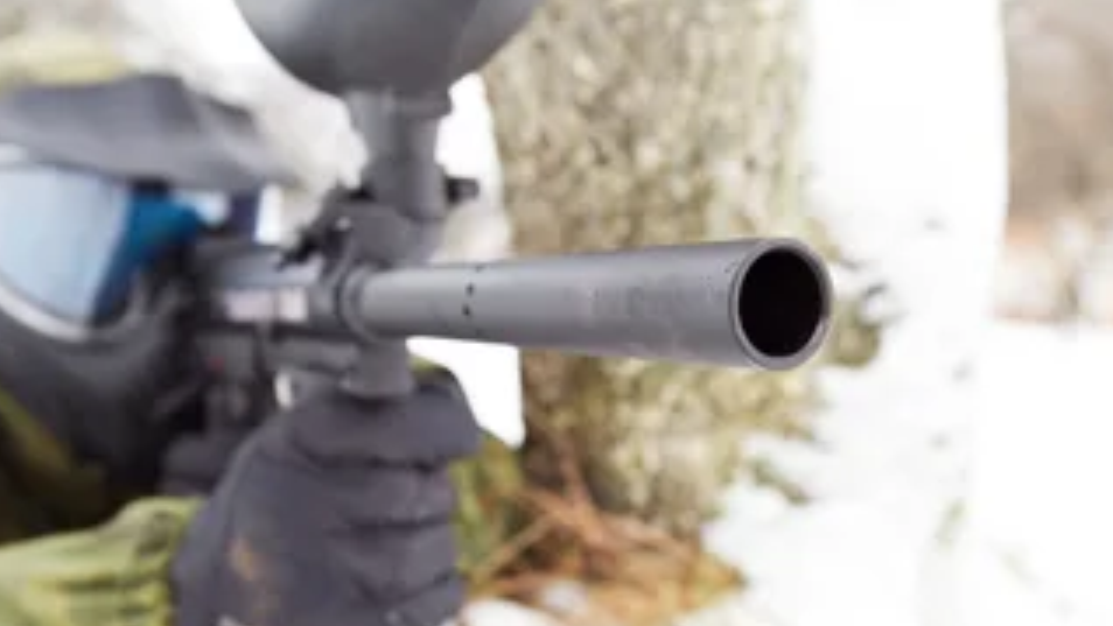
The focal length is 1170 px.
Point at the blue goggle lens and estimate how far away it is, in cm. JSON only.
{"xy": [82, 232], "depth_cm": 65.7}
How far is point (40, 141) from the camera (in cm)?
64.6
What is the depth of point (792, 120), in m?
0.664
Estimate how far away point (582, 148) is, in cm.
68.9
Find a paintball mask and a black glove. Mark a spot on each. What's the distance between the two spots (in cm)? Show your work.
Paintball mask: pixel (82, 232), depth ~ 65.7 cm
Black glove: pixel (327, 543), depth ~ 49.4 cm
Gap in the image plane ~ 22.4 cm
Depth gap = 65.7 - 49.4 = 16.3 cm
Total distance = sqrt(gap in the image plane**2 + depth gap**2) = sqrt(22.4**2 + 16.3**2) = 27.7 cm
